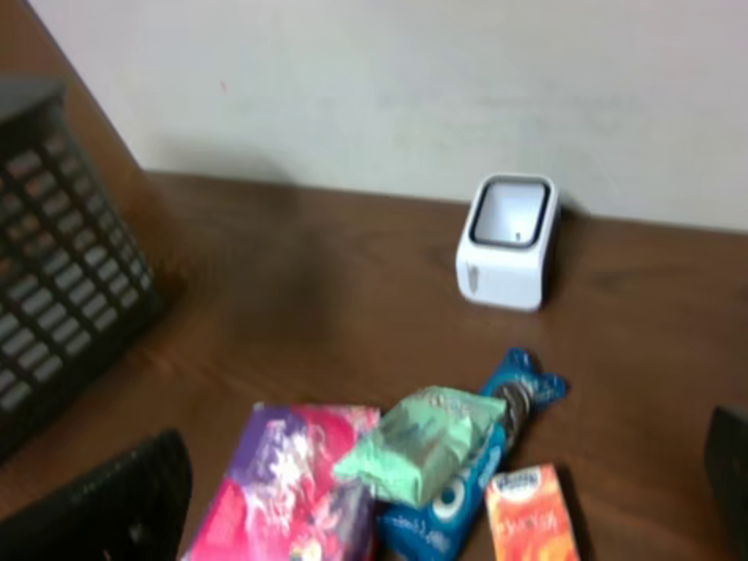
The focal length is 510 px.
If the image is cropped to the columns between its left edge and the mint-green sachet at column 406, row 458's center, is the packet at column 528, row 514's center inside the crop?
no

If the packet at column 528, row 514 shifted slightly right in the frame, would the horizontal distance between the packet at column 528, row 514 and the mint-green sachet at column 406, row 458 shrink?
no

